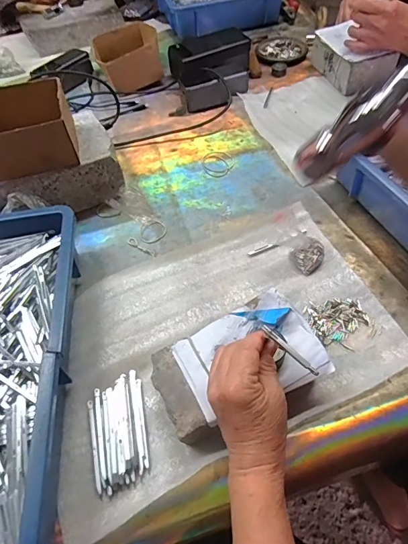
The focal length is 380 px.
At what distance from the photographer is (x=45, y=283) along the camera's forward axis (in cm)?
44.0

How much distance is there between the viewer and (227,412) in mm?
298

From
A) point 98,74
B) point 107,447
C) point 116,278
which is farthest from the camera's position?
point 98,74

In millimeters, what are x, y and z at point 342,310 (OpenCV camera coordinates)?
(165, 46, 446)

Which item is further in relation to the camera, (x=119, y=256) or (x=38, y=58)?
(x=38, y=58)

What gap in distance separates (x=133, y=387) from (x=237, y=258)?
0.698 feet

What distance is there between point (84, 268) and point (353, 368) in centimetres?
36.3

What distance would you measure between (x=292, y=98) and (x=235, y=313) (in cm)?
50.8

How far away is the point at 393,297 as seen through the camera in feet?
1.482

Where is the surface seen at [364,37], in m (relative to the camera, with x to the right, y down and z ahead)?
(0.278, -0.404, 0.648)

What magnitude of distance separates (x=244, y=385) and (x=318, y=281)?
8.92 inches

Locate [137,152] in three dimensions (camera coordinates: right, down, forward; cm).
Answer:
(-11.6, -20.9, 65.4)

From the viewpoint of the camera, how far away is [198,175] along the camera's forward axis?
610 mm

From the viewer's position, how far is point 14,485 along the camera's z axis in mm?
338

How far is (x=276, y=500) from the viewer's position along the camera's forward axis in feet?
0.922

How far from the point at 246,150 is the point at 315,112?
0.533 feet

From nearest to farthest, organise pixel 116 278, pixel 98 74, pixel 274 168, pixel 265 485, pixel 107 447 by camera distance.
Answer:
pixel 265 485 → pixel 107 447 → pixel 116 278 → pixel 274 168 → pixel 98 74

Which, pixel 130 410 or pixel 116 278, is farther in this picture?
pixel 116 278

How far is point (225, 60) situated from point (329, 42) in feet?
0.658

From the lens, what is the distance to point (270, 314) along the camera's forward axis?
39.9 cm

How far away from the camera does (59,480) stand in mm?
356

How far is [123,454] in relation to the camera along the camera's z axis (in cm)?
35.6
